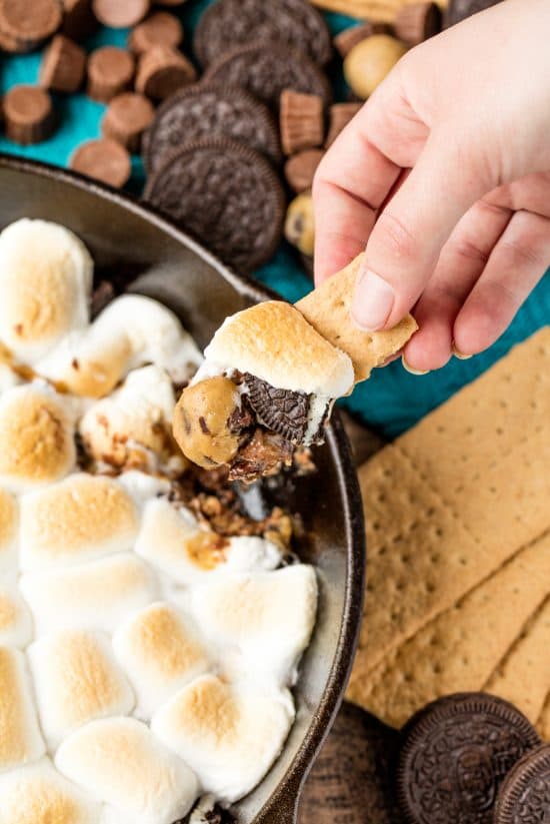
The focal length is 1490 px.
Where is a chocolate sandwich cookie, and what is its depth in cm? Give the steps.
Location: (222, 199)
Opposite edges: (168, 157), (278, 243)
Span in pixels = sqrt((278 - 168)**2 + (243 - 157)**2) = 140 px
True span ~ 4.7 cm
Distance = focal length * true span / span in pixels = 1490 * 4.7 / 140 = 50.0 cm
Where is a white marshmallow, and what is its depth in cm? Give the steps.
Location: (196, 545)
Opposite edges: (140, 532), (277, 564)
Span in pixels = sqrt((277 - 140)**2 + (564 - 532)**2) = 141 px
True span ~ 4.2 cm
Distance = focal length * true span / span in pixels = 1490 * 4.2 / 141 = 44.4 cm
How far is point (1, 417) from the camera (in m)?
0.435
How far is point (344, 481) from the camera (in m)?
0.425
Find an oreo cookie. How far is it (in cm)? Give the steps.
Location: (459, 758)
Opposite edges: (405, 820), (509, 704)
Span in pixels = sqrt((509 - 405)**2 + (820 - 704)**2) = 156 px
True span ~ 4.7 cm
Distance = focal length * true span / span in pixels = 1490 * 4.7 / 156 = 44.9 cm
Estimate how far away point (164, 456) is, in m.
0.456
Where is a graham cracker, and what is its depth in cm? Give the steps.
Location: (343, 327)
Opposite edges: (317, 288), (387, 358)
Span in pixels = sqrt((387 - 317)**2 + (358 - 288)**2) = 99 px
True span ~ 2.5 cm
Distance = focal length * true span / span in pixels = 1490 * 2.5 / 99 = 37.6 cm
